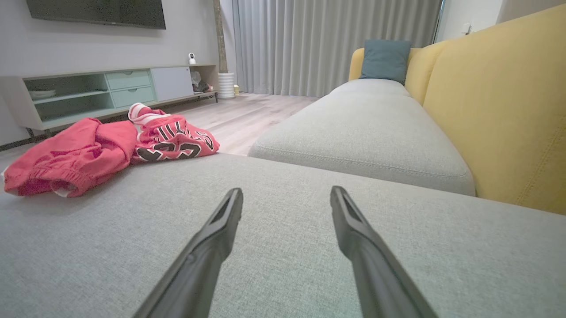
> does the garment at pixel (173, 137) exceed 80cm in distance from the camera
no
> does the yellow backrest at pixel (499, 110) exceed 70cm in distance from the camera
no
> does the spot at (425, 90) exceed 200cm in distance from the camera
no
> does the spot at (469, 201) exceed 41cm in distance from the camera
no
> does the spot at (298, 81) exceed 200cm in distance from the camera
yes
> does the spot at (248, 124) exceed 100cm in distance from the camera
yes
